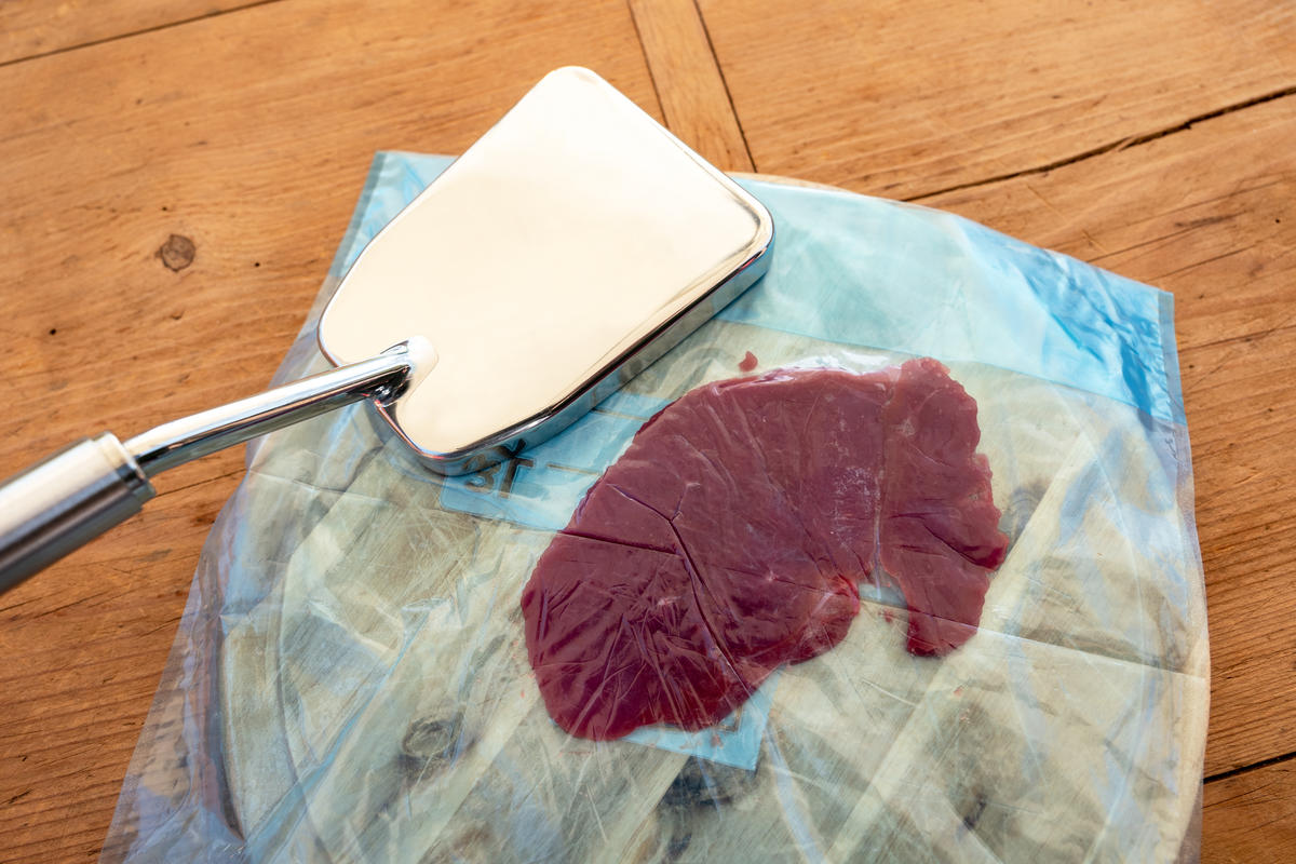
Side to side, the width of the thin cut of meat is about 9 cm.
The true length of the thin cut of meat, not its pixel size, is 16 cm.
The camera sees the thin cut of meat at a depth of 36 cm.
